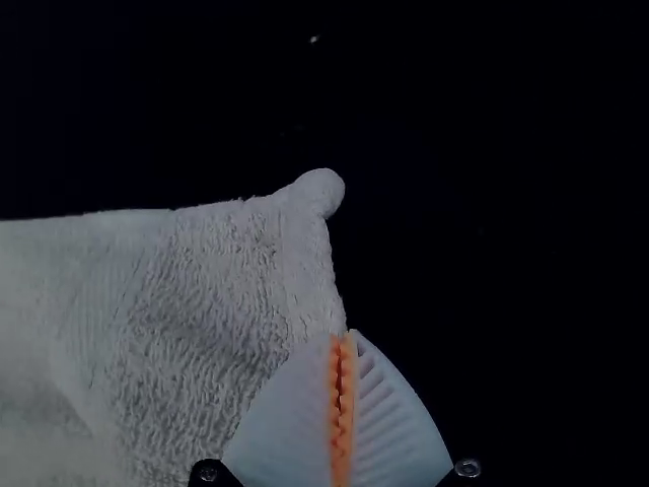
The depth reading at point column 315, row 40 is 191 mm.
